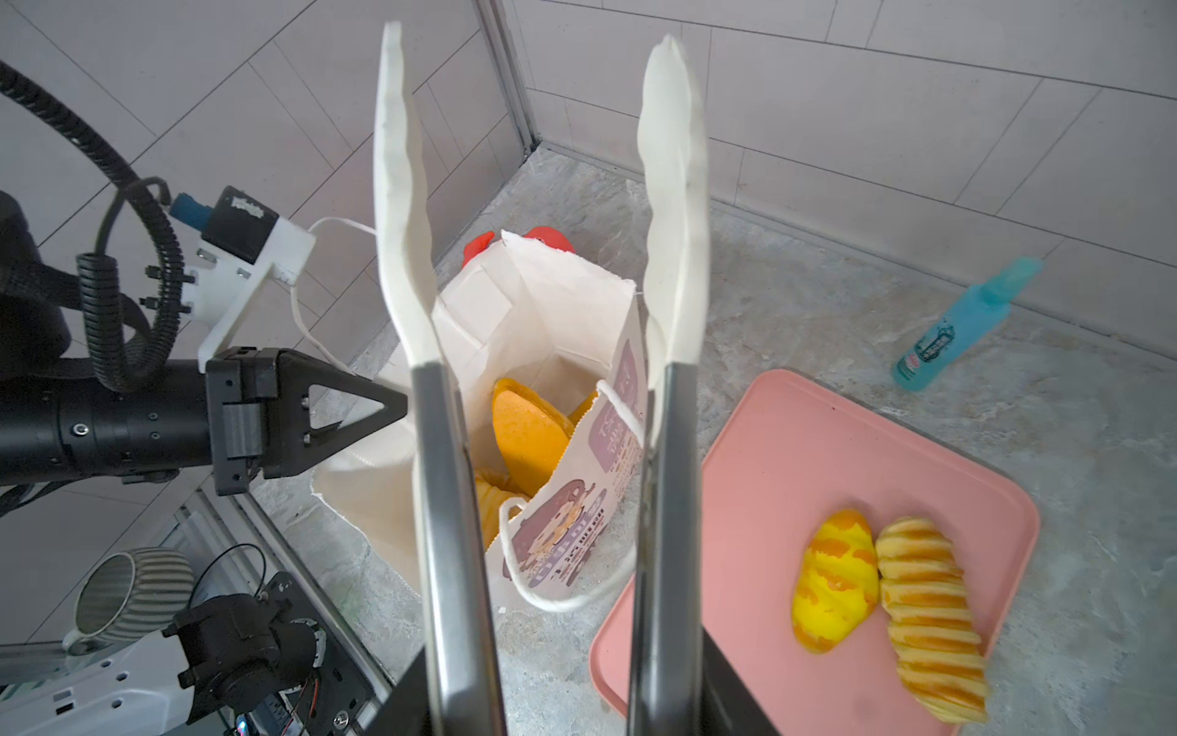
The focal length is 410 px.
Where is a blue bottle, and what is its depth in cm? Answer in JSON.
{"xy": [955, 325], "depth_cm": 36.3}
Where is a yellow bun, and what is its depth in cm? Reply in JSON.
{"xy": [834, 580], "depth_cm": 36.6}
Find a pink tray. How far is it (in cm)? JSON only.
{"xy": [796, 459], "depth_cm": 44.5}
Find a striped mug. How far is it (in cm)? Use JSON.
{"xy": [127, 592], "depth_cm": 51.9}
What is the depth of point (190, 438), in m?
0.21
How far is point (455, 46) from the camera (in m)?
0.61
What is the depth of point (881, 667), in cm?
36.5
